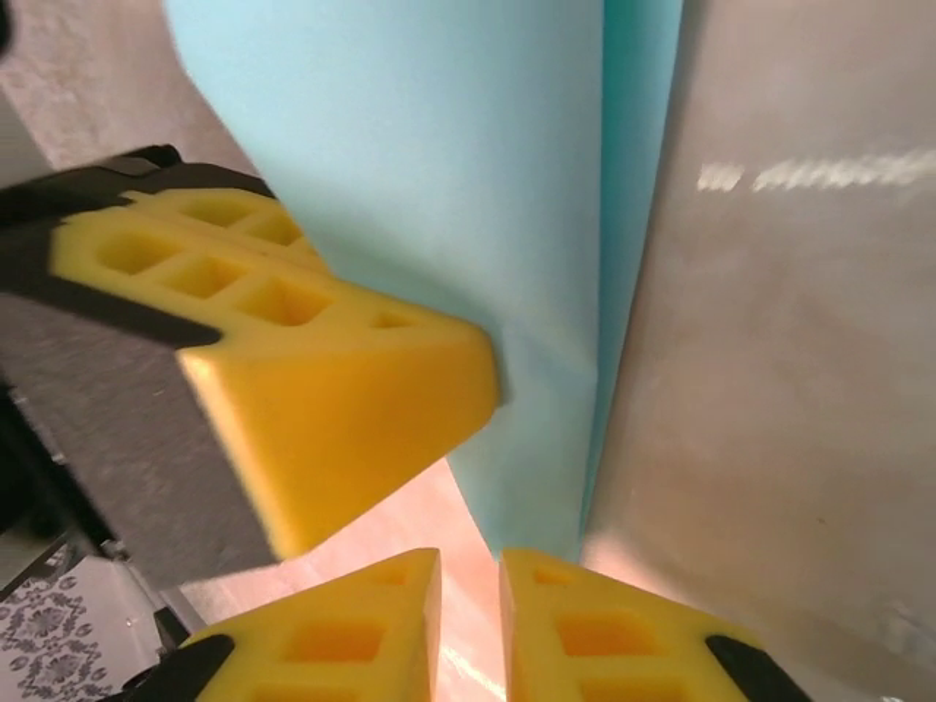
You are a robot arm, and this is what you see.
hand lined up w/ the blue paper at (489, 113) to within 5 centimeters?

no

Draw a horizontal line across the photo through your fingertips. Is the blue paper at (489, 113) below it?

no

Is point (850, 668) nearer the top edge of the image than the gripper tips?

no

